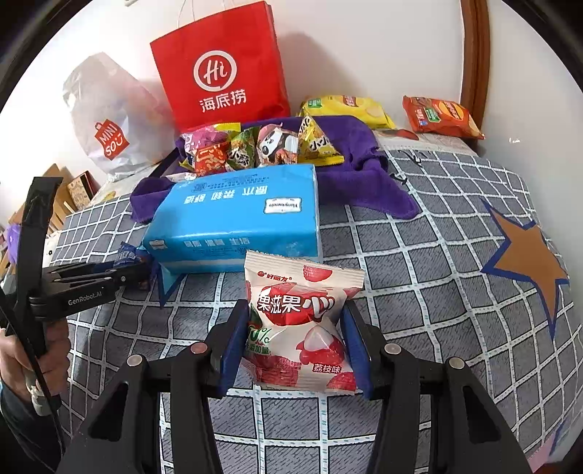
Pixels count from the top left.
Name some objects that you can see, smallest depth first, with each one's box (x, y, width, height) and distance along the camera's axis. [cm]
- blue tissue pack: [143, 164, 179, 109], 16.2 cm
- purple towel: [242, 116, 178, 103], 21.1 cm
- cow print snack bag: [256, 124, 42, 43], 22.9 cm
- orange snack bag: [193, 141, 37, 36], 23.6 cm
- green snack packet: [226, 127, 32, 44], 26.2 cm
- yellow chip bag: [298, 114, 46, 52], 27.5 cm
- purple towel: [130, 176, 45, 48], 28.7 cm
- orange snack bag: [403, 96, 82, 44], 34.8 cm
- yellow chip bag: [300, 95, 96, 34], 35.8 cm

